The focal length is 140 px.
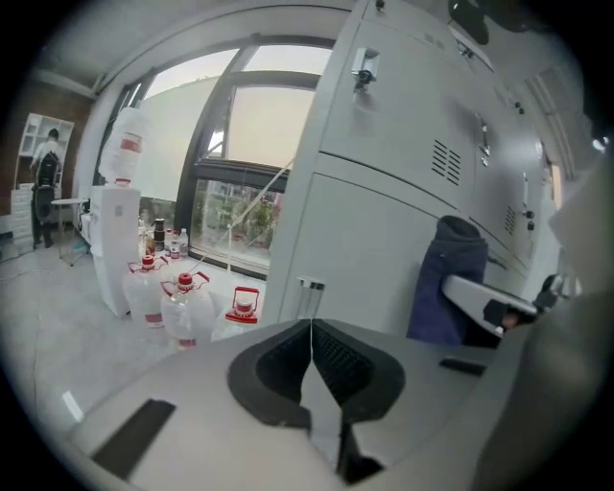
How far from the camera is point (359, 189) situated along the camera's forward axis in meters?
0.166

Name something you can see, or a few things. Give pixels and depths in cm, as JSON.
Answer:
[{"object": "cloth", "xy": [434, 302], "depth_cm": 12.5}]

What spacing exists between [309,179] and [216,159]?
3.353 ft

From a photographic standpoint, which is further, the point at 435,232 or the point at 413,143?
the point at 435,232

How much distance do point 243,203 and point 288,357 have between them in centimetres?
100.1

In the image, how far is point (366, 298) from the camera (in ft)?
0.638

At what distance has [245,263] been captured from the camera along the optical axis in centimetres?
97.7

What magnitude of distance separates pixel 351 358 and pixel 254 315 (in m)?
0.544

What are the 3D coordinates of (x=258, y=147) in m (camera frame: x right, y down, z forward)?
(-0.334, -0.662, 0.833)

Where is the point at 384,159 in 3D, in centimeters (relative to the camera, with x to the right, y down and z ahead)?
(9.7, -11.0, 15.7)

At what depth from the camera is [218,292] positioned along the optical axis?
2.225 ft

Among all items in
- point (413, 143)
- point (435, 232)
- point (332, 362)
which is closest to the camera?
point (332, 362)

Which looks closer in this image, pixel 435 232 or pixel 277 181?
pixel 435 232

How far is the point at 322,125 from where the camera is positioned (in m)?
0.151

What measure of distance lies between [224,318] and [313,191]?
56.4cm

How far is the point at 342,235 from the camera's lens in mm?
178

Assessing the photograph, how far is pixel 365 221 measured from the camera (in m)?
0.174

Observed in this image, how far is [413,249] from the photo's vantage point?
0.177 m
